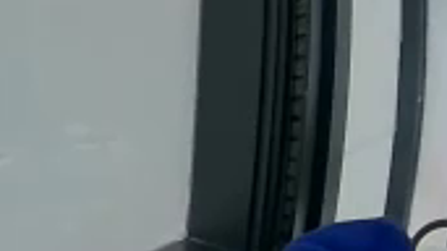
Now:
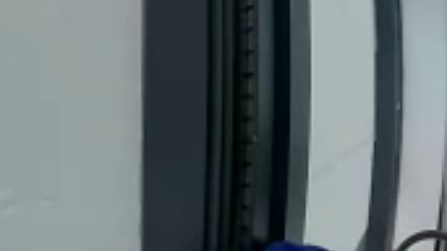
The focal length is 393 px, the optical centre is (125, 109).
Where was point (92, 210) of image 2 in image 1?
[152, 157]
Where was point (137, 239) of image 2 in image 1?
[187, 190]
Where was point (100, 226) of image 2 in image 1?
[158, 172]
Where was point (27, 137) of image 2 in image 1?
[103, 80]
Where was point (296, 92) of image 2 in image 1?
[340, 58]
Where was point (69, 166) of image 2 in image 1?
[136, 112]
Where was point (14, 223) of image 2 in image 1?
[88, 160]
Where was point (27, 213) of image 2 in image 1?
[99, 151]
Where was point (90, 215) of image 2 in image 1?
[150, 161]
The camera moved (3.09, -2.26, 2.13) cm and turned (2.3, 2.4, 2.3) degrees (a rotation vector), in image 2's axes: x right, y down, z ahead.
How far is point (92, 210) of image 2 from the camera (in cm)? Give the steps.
Same point in image 1: (152, 157)
Lens distortion: small
Corrected for the turn = (152, 157) rotated by (-2.3, -2.4, -2.3) degrees = (138, 172)
Parallax in x = 138 - 92 = 46 px
Pixels from centre = 138 - 125 = 13 px
Depth = (focal length * move right - pixels from centre * move ahead) / parallax = (393 * 3.09 - 13 * 2.13) / 46 = (1214.37 - 27.69) / 46 = 1186.68 / 46 = 25.8 cm
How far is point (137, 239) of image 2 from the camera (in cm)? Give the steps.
Same point in image 1: (187, 190)
Lens distortion: small
Corrected for the turn = (187, 190) rotated by (-2.3, -2.4, -2.3) degrees = (174, 204)
Parallax in x = 174 - 137 = 37 px
Pixels from centre = 174 - 125 = 49 px
Depth = (focal length * move right - pixels from centre * move ahead) / parallax = (393 * 3.09 - 49 * 2.13) / 37 = (1214.37 - 104.37) / 37 = 1110 / 37 = 30.0 cm
